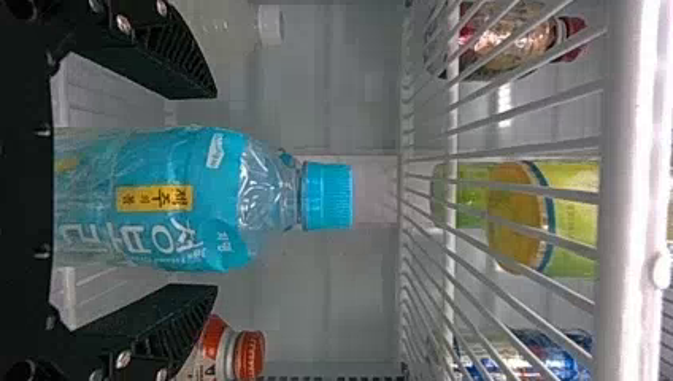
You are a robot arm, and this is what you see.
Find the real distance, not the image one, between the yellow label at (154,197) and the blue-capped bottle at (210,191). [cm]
My estimate is 2.1 centimeters.
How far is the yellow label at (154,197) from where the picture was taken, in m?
0.131 meters or so.
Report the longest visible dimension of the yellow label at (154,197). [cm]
That's around 2.9 centimeters.
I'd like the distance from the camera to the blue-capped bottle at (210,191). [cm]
Depth: 13.3 centimeters.
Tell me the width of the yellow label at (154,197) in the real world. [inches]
About 0.4 inches across.
